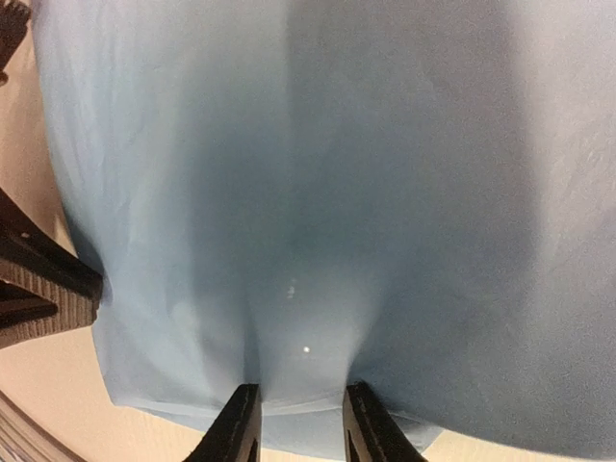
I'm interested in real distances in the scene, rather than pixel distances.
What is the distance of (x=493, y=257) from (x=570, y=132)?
0.04 meters

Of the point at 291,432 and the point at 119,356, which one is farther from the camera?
the point at 119,356

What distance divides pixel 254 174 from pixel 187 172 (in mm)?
24

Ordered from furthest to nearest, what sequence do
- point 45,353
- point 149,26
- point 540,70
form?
point 45,353 > point 149,26 > point 540,70

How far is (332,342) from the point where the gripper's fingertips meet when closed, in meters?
0.02

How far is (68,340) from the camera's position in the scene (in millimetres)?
141

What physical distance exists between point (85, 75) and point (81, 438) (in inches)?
8.63

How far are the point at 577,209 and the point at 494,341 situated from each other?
47 mm

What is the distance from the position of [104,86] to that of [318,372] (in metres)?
0.13

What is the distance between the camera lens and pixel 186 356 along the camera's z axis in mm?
115

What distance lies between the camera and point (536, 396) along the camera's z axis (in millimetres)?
82

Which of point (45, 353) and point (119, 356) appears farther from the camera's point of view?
point (45, 353)

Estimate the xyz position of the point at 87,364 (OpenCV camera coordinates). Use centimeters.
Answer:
(-11.2, 6.9, 13.9)

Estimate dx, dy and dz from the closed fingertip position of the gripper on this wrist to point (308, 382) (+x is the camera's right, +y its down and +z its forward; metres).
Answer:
(0.000, -0.002, 0.007)

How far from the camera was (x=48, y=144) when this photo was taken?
0.12m

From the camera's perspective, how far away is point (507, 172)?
0.08 m

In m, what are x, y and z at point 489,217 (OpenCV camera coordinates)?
(0.052, -0.004, 0.082)

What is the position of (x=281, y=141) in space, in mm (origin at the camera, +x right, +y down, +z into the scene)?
(-6, -25, 92)

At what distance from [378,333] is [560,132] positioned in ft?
0.27

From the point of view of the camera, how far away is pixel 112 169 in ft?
0.37

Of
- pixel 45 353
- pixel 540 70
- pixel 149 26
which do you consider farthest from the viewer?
pixel 45 353

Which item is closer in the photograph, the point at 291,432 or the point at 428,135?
the point at 428,135

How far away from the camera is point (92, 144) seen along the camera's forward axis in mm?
113

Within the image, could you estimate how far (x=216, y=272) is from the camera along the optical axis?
0.343 ft

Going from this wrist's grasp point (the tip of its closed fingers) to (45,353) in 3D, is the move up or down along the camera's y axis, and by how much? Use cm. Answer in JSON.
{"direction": "down", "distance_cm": 2.4}

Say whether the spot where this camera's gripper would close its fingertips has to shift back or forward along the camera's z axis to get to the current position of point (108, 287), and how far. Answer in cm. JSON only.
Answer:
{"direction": "forward", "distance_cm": 2.7}

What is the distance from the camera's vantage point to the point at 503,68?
2.89 inches
